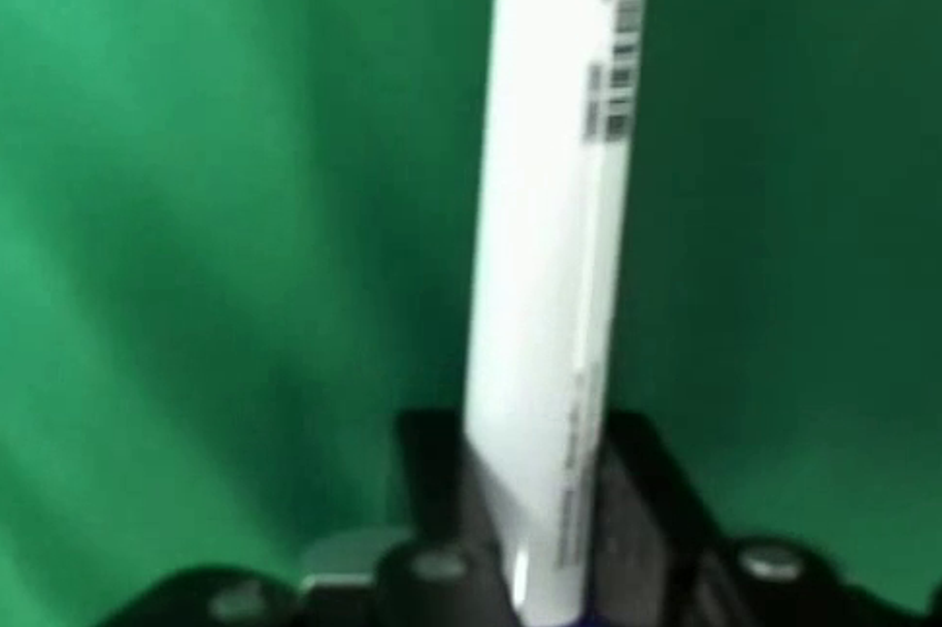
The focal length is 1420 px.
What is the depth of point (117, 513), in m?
0.176
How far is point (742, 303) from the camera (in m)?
0.166
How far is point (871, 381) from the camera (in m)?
0.169
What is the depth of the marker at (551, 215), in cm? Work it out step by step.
Real size: about 1.5 cm
Edges: (477, 210), (621, 221)
Size in the image = sqrt((621 - 477)^2 + (221 - 210)^2) = 144 px
Depth = focal length * real size / size in the image = 1420 * 1.5 / 144 = 14.8 cm
